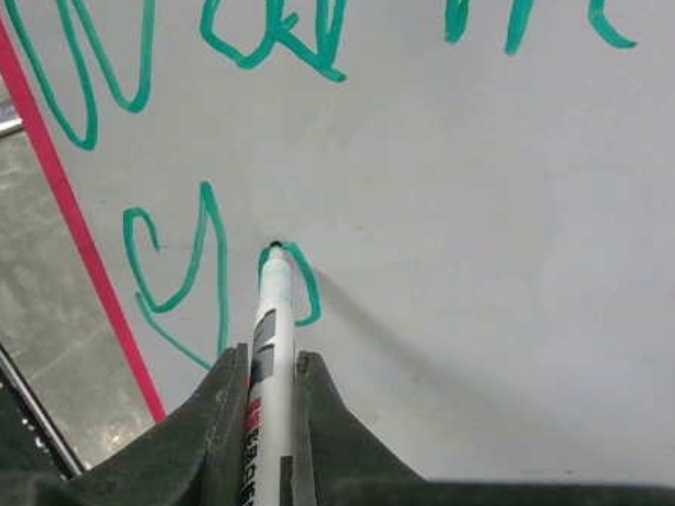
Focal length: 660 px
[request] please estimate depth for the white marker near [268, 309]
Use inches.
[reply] 6.2 in
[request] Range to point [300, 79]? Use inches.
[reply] 6.2 in
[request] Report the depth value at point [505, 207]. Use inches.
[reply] 6.8 in
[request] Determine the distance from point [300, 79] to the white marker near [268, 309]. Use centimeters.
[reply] 5.5 cm
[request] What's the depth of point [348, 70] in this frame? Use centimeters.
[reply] 15.5 cm
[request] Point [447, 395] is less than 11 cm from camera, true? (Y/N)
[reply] N
